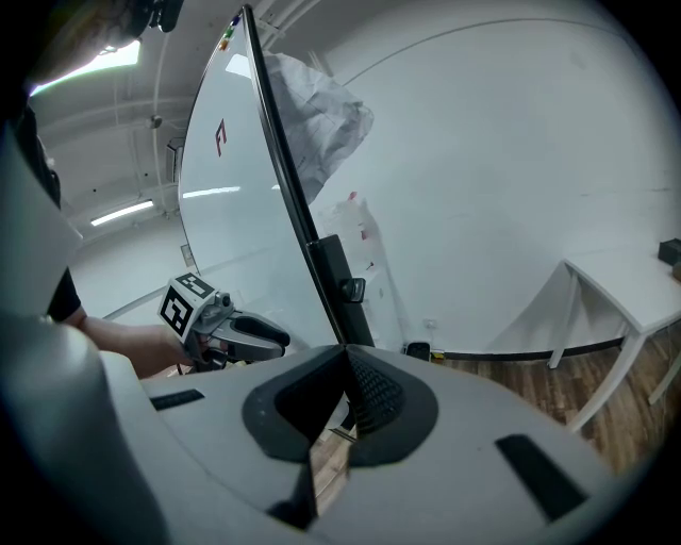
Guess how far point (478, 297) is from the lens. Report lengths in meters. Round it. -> 0.78 m
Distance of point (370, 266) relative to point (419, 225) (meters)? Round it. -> 0.41 m
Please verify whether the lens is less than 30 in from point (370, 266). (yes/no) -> no
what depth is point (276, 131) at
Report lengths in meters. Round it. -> 0.13 m
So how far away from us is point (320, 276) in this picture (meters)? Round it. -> 0.15 m
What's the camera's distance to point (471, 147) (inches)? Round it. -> 21 in
